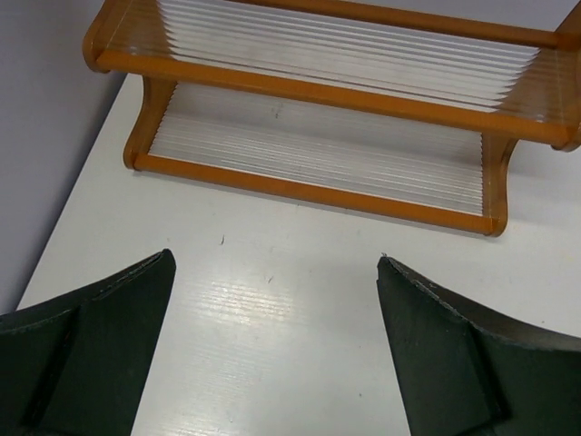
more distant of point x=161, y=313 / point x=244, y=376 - Point x=244, y=376
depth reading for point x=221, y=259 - 448 millimetres
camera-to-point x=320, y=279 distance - 439 millimetres
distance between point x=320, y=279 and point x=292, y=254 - 46 millimetres
